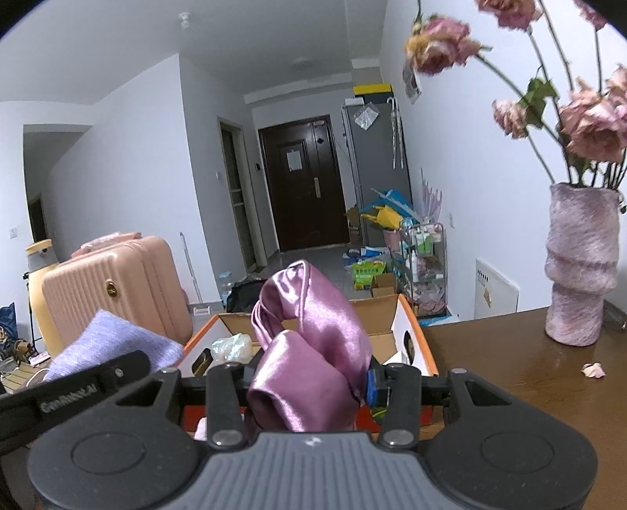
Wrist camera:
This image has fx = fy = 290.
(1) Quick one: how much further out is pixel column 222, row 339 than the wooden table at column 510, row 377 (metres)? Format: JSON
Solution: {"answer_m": 0.140}
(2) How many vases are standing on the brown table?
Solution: There is one vase on the brown table.
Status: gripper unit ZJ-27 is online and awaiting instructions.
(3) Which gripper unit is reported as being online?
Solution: Unit ZJ-27.
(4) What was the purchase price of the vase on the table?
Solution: Cannot be determined from the photo.
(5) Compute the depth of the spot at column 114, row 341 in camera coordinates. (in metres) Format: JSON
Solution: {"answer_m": 0.166}
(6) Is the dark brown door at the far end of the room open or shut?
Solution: It is shut.
